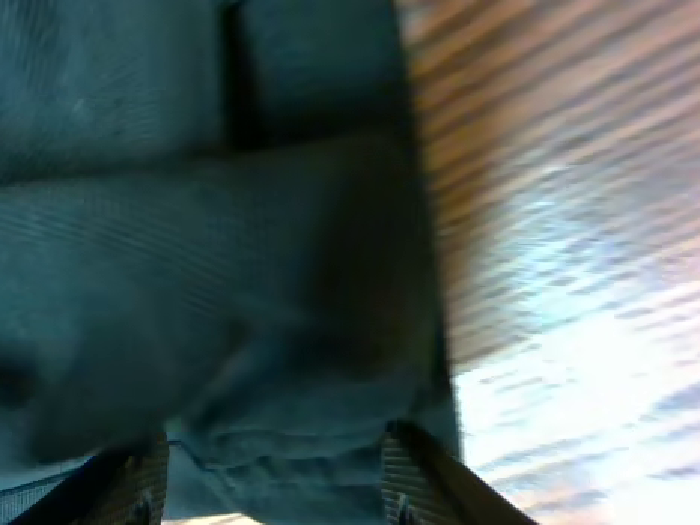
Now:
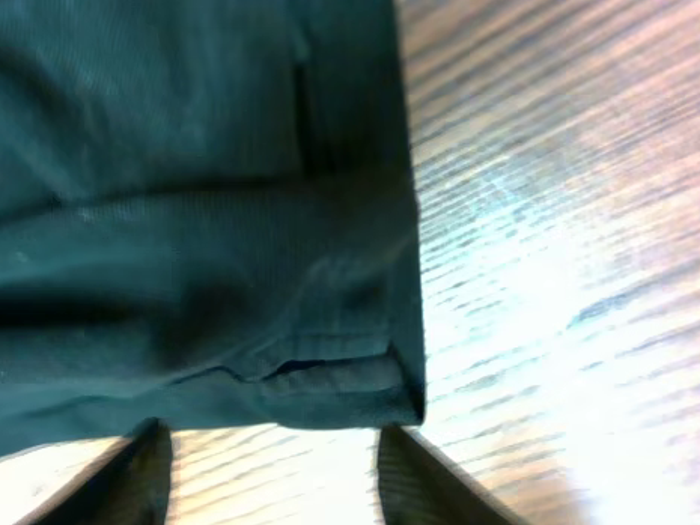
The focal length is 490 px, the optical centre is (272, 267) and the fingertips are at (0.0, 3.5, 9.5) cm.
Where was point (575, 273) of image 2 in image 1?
[661, 342]
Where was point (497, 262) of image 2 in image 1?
[541, 322]
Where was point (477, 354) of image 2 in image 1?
[510, 444]
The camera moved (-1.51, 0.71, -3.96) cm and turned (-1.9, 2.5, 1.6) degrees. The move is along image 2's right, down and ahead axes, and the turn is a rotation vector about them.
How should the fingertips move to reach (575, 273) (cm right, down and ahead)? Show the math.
In image 1: (661, 342)
Lens distortion: small
With the camera's turn undone = (661, 342) rotated by (1.9, -2.5, -1.6) degrees = (627, 313)
Parallax in x = 627 − 575 = 52 px
Pixels from centre = 627 − 272 = 355 px
Depth = (focal length × move right − pixels from centre × move ahead) / parallax = (490 × (-1.51) − 355 × (-3.96)) / 52 = (-739.9 − (-1405.8)) / 52 = 665.9 / 52 = 12.8 cm
Right of the camera = (x − centre x) × depth / focal length = (575 − 272) × 12.8 / 490 = 7.9 cm
Down from the camera = (y − centre y) × depth / focal length = (273 − 267) × 12.8 / 490 = 0.2 cm
From the fingertips = (right, down, depth) − fingertips = (7.9, 0.2, 12.8) − (0.0, 3.5, 9.5) = (7.9, -3.3, 3.3) cm
Would closing now pinch that exact spot? no
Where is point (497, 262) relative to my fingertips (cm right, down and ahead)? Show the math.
In image 1: (541, 322)
Lens distortion: small
With the camera's turn undone = (541, 322) rotated by (1.9, -2.5, -1.6) degrees = (514, 298)
Parallax in y = 298 − 262 = 36 px
Pixels from centre = 298 − 267 = 31 px
Depth = (focal length × move down − pixels from centre × move ahead) / parallax = (490 × 0.71 − 31 × (-3.96)) / 36 = (347.9 − (-122.76)) / 36 = 470.66 / 36 = 13.1 cm
Right of the camera = (x − centre x) × depth / focal length = (497 − 272) × 13.1 / 490 = 6.0 cm
Down from the camera = (y − centre y) × depth / focal length = (262 − 267) × 13.1 / 490 = -0.1 cm
From the fingertips = (right, down, depth) − fingertips = (6.0, -0.1, 13.1) − (0.0, 3.5, 9.5) = (6.0, -3.6, 3.6) cm
Would closing now pinch that exact spot? no
